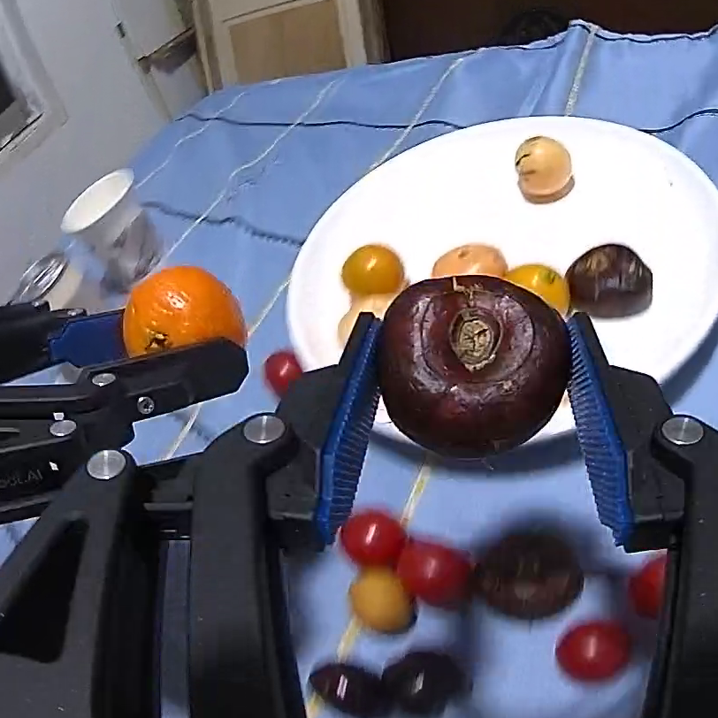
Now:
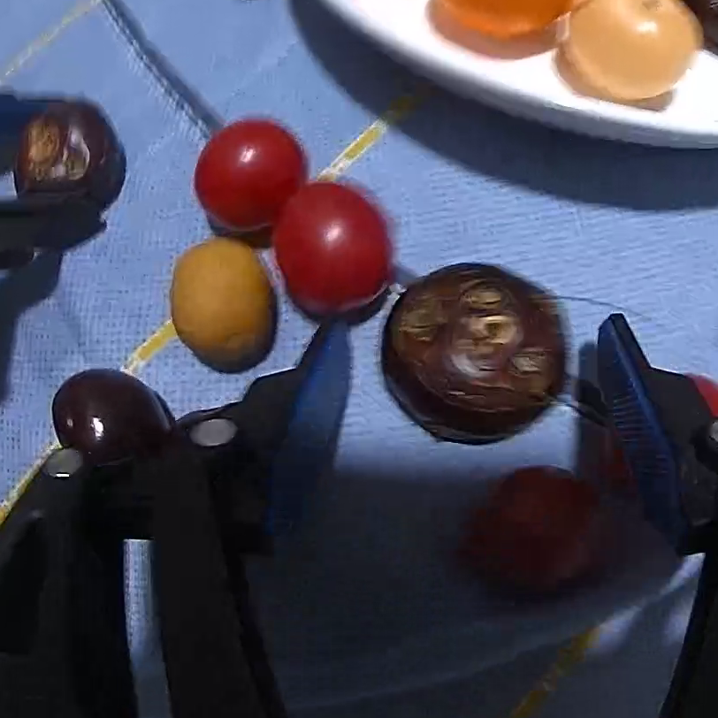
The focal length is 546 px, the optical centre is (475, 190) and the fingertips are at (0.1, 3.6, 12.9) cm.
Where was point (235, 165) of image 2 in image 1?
[365, 543]
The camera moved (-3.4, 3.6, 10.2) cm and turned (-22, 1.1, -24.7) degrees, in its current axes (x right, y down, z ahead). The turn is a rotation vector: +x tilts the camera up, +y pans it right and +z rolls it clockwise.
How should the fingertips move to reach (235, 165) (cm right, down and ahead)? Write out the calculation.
Same point in image 1: (365, 543)
Lens distortion: too large to triangulate
Estimated depth ~ 12.4 cm
Right of the camera ~ -5.9 cm
Down from the camera ~ -0.6 cm
From the fingertips = (right, down, depth) - fingertips = (-5.9, -0.6, 12.4) - (0.1, 3.6, 12.9) = (-6.0, -4.2, -0.5) cm
Between the fingers? no
